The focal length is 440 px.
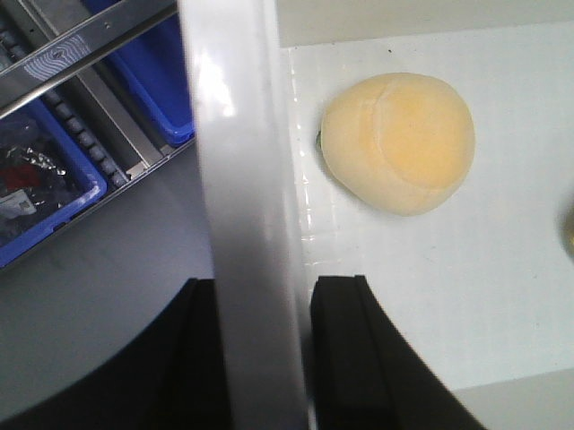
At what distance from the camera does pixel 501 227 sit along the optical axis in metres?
0.317

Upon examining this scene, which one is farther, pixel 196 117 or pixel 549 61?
pixel 549 61

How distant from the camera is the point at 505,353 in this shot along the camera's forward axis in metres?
0.318

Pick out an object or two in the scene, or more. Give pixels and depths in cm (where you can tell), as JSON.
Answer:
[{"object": "metal rack rail", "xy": [82, 45]}, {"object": "pale cream-yellow ball", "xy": [400, 141], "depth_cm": 24.7}]

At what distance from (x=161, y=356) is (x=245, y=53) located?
0.170 feet

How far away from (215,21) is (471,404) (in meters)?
0.320

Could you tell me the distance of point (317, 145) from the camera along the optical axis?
284mm

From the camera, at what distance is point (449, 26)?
0.977 feet

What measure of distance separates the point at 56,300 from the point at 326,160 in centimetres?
105.2

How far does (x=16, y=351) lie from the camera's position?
37.25 inches

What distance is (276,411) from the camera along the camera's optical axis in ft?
0.246

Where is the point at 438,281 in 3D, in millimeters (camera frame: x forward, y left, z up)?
(310, -115, -60)

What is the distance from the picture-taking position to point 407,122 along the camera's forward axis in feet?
0.815

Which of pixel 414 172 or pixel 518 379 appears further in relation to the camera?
pixel 518 379

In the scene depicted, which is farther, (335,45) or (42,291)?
(42,291)

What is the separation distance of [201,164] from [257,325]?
0.029 meters

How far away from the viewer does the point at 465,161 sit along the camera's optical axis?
0.872 feet

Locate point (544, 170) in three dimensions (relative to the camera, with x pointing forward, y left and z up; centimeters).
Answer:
(32.2, -19.7, 1.9)
